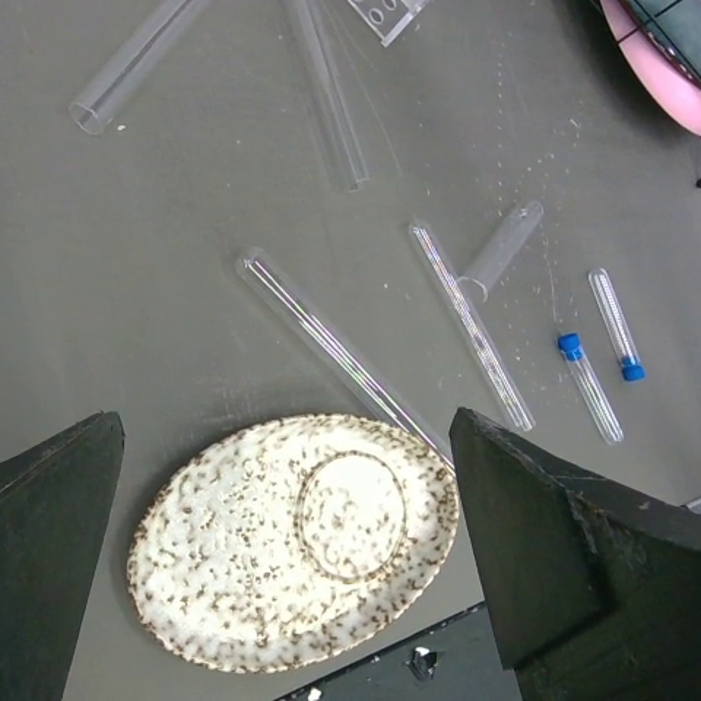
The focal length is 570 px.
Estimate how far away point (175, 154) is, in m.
0.294
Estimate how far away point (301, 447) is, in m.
0.288
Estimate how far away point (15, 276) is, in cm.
24.8
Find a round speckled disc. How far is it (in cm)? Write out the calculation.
Position in the image: (304, 532)
Edges: (260, 425), (328, 656)
Size in the image = sqrt((328 - 260)^2 + (656 - 425)^2) = 241 px
Real size: about 11.3 cm
Depth = focal length * real size / size in the image = 570 * 11.3 / 241 = 26.7 cm
